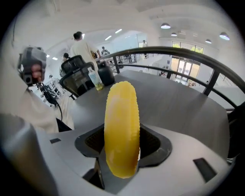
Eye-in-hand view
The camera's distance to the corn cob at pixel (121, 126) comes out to 0.066m.
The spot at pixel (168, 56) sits 2.534m from the camera.
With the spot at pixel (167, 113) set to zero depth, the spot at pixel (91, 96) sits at 0.245m.
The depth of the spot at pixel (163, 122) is 0.211m.
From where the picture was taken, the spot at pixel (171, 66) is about 2.718m away.
